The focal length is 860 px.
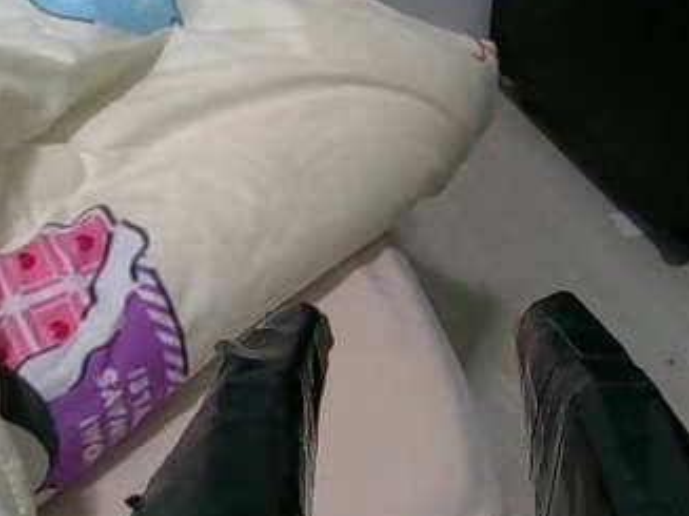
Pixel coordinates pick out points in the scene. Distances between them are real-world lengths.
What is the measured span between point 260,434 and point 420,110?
45.7cm

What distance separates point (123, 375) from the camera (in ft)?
1.270

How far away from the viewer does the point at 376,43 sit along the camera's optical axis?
51.8cm

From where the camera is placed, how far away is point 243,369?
83 mm

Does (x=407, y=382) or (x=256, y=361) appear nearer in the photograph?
(x=256, y=361)

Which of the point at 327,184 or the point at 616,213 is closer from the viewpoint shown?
the point at 327,184

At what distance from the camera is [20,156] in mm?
415

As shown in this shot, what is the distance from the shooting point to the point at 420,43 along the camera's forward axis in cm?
53.8

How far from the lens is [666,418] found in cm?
7.9

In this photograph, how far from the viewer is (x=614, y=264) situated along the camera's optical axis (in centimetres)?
109.9

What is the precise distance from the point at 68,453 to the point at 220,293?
3.99 inches

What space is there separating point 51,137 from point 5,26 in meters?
0.058

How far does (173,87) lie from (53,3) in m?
0.077

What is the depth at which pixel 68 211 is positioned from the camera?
41.1cm

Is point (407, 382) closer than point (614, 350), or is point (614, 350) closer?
point (614, 350)

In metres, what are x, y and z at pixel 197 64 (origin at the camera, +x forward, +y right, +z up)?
(0.476, -0.082, 0.108)

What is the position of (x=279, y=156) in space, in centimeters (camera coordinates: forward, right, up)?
(46.3, -3.5, 5.5)

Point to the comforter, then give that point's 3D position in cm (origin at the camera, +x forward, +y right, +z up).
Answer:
(81, 161), at (43.4, -13.4, 4.9)
